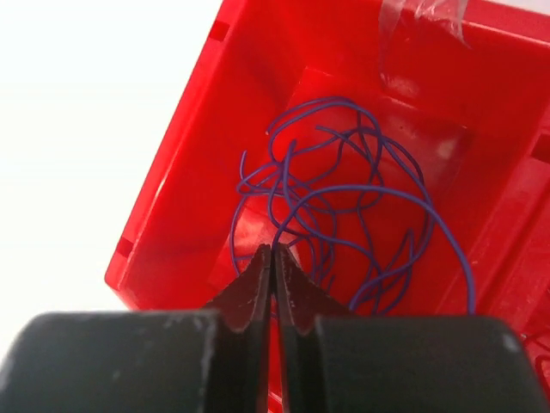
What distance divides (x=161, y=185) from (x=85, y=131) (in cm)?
14.9

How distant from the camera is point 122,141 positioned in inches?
8.87

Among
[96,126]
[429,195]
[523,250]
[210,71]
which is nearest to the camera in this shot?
[523,250]

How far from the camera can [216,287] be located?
0.646 feet

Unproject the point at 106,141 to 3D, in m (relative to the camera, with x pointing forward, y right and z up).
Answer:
(0.229, -0.116, 0.048)

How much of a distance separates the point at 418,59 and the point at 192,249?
129mm

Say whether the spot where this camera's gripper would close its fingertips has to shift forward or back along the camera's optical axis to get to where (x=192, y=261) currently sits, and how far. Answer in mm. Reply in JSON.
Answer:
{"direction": "forward", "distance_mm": 23}

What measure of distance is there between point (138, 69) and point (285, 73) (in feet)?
0.374

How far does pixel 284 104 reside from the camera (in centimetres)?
18.3

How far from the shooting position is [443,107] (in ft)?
0.485

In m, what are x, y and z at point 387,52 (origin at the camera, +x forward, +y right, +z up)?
(0.129, 0.043, 0.061)

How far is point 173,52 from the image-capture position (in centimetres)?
21.5

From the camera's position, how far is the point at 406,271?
162 mm

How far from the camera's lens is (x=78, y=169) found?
9.27 inches

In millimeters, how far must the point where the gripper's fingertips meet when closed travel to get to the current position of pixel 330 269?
42

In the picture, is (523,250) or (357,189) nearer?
(523,250)

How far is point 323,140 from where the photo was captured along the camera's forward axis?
180 millimetres

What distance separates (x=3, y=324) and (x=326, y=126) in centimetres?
27.9

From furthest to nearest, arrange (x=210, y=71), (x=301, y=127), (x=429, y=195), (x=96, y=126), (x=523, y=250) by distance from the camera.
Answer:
(x=96, y=126)
(x=301, y=127)
(x=429, y=195)
(x=210, y=71)
(x=523, y=250)

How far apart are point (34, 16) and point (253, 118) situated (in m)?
0.220

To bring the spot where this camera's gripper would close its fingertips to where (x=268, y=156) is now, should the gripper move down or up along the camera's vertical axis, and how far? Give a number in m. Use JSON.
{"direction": "up", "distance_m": 0.048}

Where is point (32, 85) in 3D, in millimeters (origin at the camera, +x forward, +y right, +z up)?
(251, -184, 95)

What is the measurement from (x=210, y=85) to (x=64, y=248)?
7.30 inches

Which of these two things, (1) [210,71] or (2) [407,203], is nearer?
(1) [210,71]

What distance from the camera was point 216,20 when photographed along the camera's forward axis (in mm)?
123

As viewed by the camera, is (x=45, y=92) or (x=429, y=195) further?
(x=45, y=92)

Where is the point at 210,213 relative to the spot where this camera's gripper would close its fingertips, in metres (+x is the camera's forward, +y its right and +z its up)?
(0.017, -0.031, 0.016)
